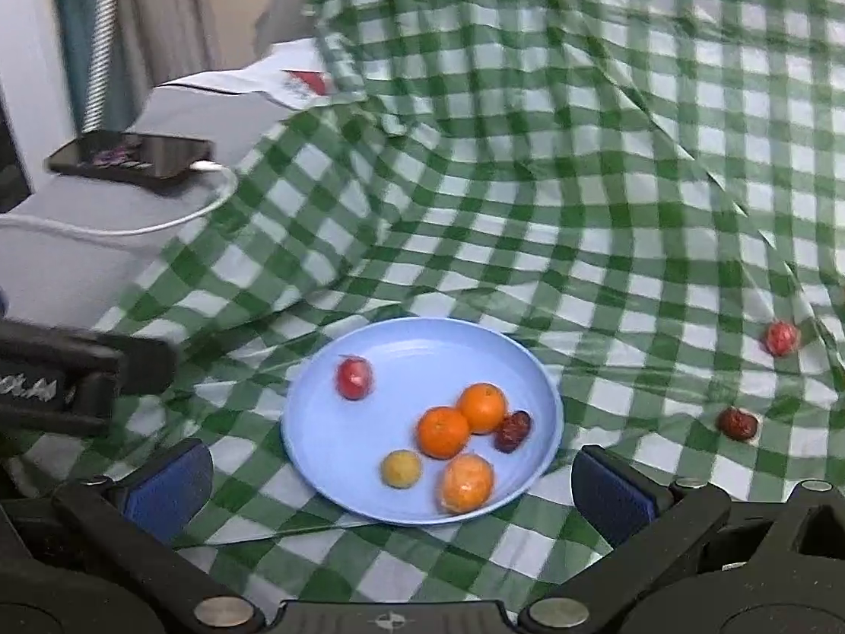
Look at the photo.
Question: Is the light blue plate at column 398, row 337 narrow enough for fingers limited to a 10 cm opening? Reply YES or NO.
Answer: NO

Question: Given the light blue plate at column 398, row 337, is the dark date left or right of it in the image?
Answer: right

